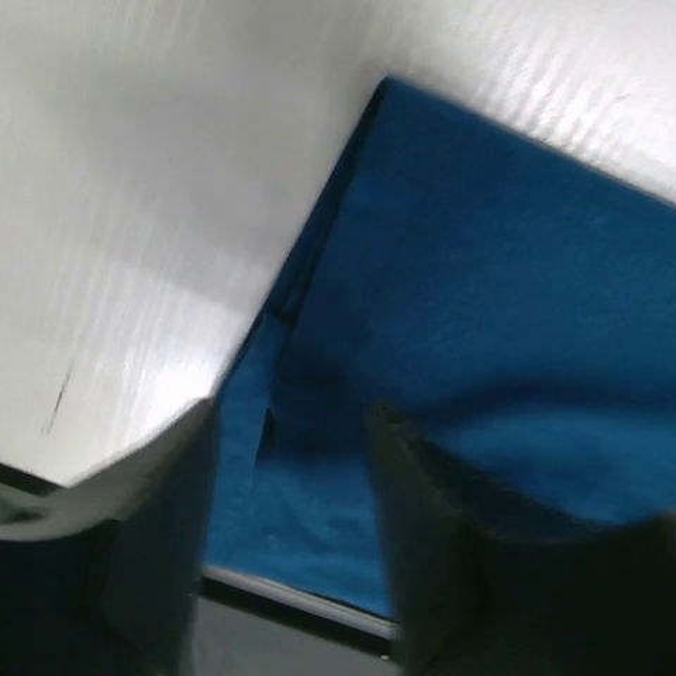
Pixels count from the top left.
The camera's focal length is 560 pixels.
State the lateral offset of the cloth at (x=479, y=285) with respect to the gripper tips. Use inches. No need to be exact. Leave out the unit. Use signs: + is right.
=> +2
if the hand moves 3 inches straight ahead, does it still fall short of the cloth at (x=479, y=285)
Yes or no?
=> no
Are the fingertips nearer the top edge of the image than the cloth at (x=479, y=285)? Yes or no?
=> no
